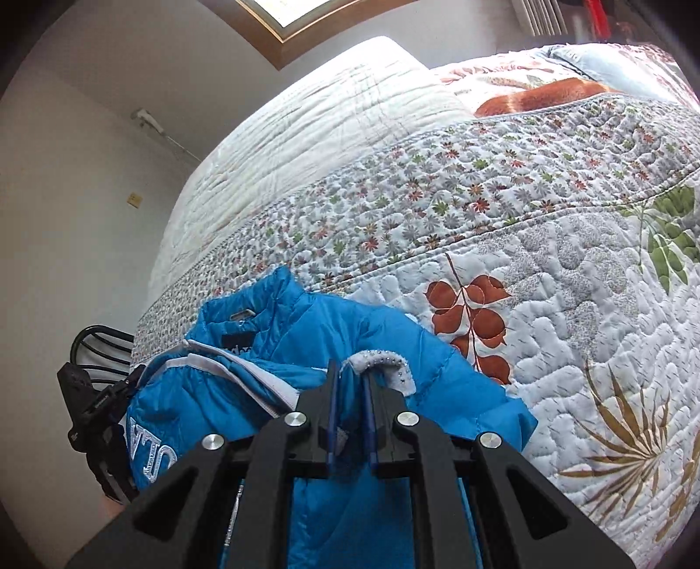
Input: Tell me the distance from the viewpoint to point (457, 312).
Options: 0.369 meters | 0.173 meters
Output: 0.173 meters
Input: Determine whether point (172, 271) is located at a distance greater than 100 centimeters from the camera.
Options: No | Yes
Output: No
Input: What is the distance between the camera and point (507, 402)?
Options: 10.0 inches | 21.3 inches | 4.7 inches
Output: 4.7 inches
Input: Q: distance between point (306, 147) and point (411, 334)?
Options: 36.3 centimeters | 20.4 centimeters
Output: 36.3 centimeters
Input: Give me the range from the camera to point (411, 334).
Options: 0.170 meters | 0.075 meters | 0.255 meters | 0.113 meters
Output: 0.170 meters
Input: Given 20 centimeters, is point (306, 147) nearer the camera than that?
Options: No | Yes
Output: No
